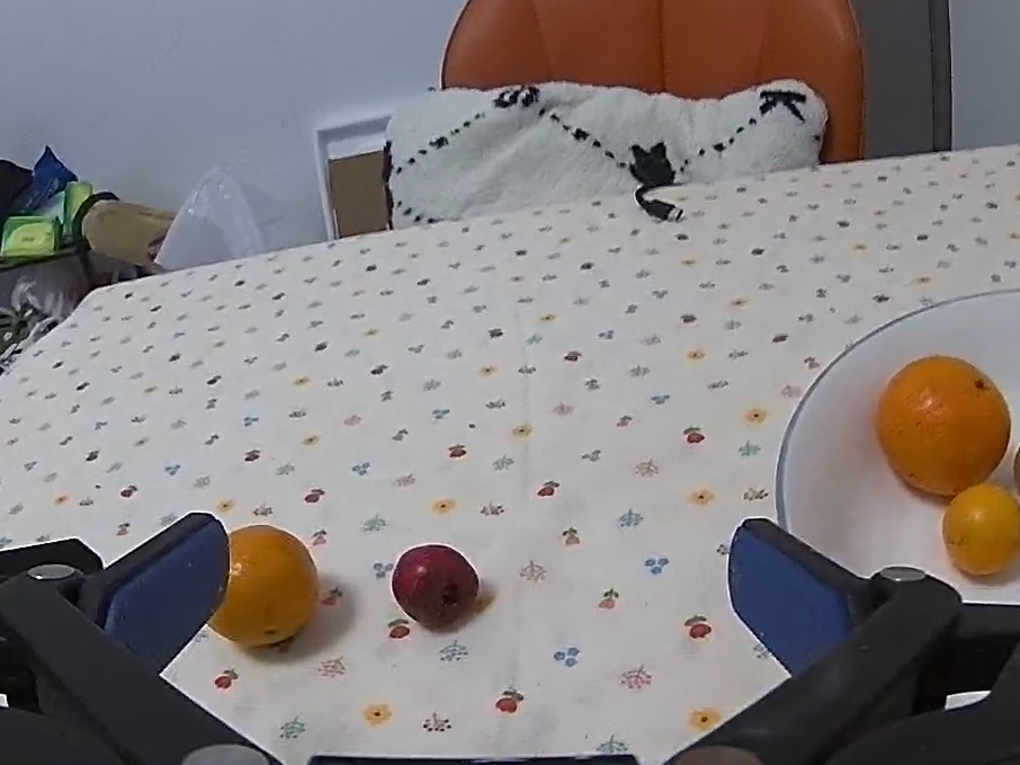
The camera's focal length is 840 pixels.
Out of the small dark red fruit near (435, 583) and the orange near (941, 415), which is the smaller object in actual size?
small dark red fruit
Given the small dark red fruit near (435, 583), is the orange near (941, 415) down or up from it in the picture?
up
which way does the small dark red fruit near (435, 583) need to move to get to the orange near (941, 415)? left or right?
right
